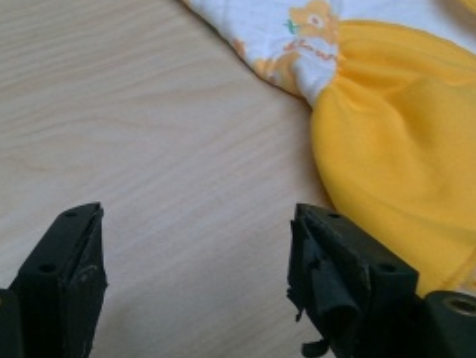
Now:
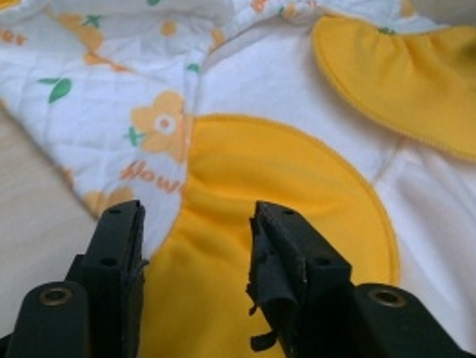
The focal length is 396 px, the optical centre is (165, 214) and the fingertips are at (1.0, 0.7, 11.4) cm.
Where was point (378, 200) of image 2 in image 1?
out of view
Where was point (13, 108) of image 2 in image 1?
[195, 1]
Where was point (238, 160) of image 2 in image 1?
[379, 47]
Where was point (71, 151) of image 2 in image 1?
[244, 29]
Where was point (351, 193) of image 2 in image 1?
out of view
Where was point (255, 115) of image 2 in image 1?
[389, 21]
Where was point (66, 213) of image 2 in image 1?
[235, 76]
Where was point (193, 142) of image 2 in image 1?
[340, 34]
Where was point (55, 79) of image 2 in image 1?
out of view
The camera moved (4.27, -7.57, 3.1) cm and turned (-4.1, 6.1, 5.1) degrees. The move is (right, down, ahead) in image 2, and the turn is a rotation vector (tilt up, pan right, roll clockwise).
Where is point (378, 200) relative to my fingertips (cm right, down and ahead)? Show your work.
Match in image 1: out of view, so can't triangulate
Depth ≈ 14.4 cm
Right of the camera = (x - centre x) × depth / focal length = (378 - 165) × 14.4 / 396 = 7.7 cm
Down from the camera = (y - centre y) × depth / focal length = (200 - 214) × 14.4 / 396 = -0.5 cm
Offset = (right, down, depth) - fingertips = (7.7, -0.5, 14.4) - (1.0, 0.7, 11.4) = (6.7, -1.2, 3.0) cm
Between the fingers? no
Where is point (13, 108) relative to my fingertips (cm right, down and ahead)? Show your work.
Match in image 1: (195, 1)
Lens distortion: small
With the camera's turn undone = (195, 1) rotated by (4.1, -6.1, -5.1) degrees = (132, -37)
Disparity in y = -37 - 108 = -145 px
Pixels from centre = -37 - 214 = -251 px
Depth = (focal length × move down - pixels from centre × move ahead) / disparity = (396 × (-7.57) - (-251) × 3.1) / (-145) = (-2997.72 - (-778.1)) / (-145) = -2219.62 / (-145) = 15.3 cm
Right of the camera = (x - centre x) × depth / focal length = (13 - 165) × 15.3 / 396 = -5.9 cm
Down from the camera = (y - centre y) × depth / focal length = (108 - 214) × 15.3 / 396 = -4.1 cm
Offset = (right, down, depth) - fingertips = (-5.9, -4.1, 15.3) - (1.0, 0.7, 11.4) = (-6.9, -4.8, 3.9) cm
Between the fingers? no
